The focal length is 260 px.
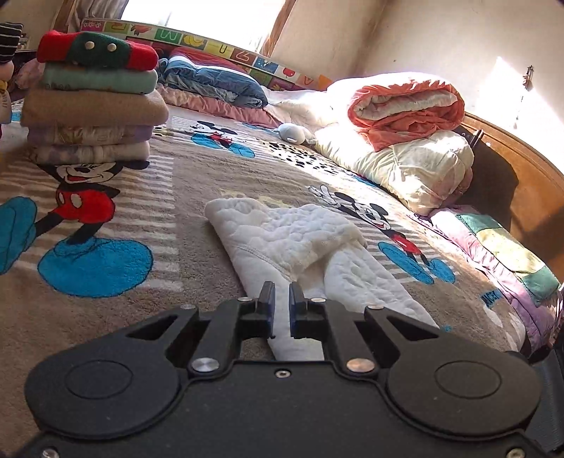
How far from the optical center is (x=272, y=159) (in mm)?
722

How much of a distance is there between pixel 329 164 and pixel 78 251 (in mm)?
882

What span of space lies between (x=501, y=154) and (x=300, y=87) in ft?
4.539

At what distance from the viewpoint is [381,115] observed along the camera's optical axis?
92.5 cm

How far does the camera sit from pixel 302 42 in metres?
1.524

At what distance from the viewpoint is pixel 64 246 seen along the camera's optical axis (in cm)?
17.8

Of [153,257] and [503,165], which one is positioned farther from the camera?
[503,165]

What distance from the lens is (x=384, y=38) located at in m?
1.540

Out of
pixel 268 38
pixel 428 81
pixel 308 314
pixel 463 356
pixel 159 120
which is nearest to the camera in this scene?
pixel 463 356

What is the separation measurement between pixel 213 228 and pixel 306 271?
11.6cm

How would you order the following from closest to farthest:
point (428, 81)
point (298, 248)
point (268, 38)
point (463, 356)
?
point (463, 356), point (298, 248), point (428, 81), point (268, 38)

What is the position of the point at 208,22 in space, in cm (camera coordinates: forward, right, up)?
(126.4, -48.2, 132.6)

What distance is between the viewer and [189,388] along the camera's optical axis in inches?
1.98

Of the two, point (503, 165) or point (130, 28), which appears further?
point (130, 28)

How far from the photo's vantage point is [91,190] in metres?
0.266

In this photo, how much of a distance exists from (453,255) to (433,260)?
194mm

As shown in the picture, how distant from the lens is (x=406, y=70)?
1406 mm

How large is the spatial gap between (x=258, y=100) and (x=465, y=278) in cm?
118.3

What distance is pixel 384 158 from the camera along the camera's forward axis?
2.937ft

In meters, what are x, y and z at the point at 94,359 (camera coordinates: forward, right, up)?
(0.051, -0.051, -0.036)

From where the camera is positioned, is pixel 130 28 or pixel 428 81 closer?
pixel 428 81

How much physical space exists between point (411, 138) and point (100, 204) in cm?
100.5

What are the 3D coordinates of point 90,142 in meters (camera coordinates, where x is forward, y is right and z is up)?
(0.305, -0.294, 0.129)
